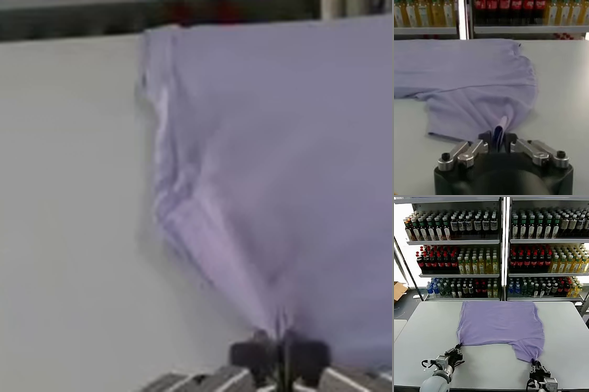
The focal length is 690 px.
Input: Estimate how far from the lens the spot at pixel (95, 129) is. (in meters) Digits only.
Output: 0.397
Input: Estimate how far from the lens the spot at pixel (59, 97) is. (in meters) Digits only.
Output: 0.441
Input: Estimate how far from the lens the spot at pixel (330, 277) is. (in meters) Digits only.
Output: 0.269
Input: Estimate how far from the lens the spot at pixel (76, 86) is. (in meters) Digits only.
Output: 0.453
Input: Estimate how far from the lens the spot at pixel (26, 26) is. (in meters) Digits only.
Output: 1.284
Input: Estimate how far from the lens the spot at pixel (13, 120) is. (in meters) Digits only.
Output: 0.415
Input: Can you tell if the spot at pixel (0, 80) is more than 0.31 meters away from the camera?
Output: Yes
